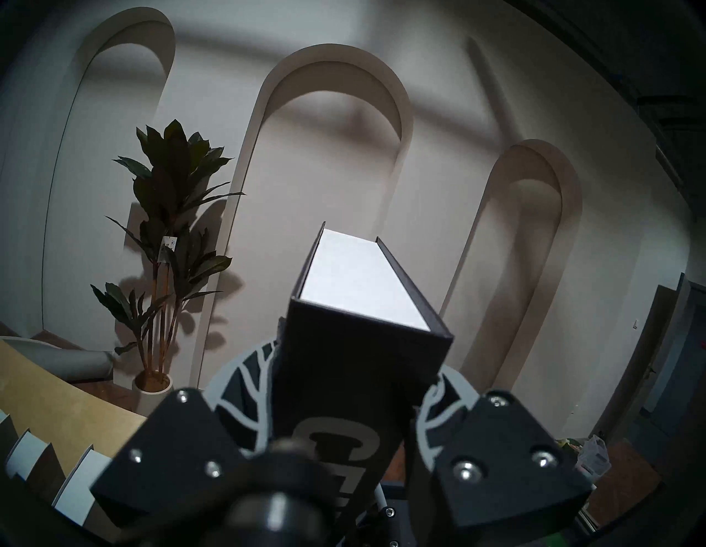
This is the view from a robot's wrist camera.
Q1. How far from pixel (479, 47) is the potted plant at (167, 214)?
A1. 1.85 m

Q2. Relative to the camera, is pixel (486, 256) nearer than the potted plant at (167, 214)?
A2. no

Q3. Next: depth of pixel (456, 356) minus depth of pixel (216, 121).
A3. 0.65 m

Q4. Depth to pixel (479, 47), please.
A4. 1.26 m

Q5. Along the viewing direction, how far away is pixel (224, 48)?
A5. 1.13 m

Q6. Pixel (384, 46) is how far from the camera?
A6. 1.22 m

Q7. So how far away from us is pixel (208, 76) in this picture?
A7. 1.16 m

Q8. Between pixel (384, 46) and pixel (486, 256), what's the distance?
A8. 1.38 m

